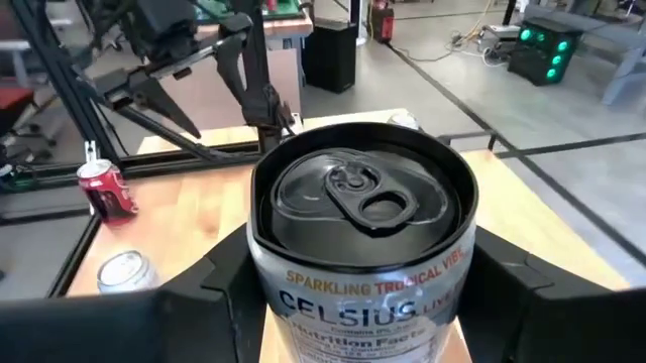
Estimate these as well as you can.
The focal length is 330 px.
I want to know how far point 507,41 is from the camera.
Approximately 332.2 centimeters
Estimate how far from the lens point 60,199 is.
Approximately 196.0 centimeters
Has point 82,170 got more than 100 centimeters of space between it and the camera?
No
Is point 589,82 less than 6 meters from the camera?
Yes
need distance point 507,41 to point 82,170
Approximately 385.4 centimeters
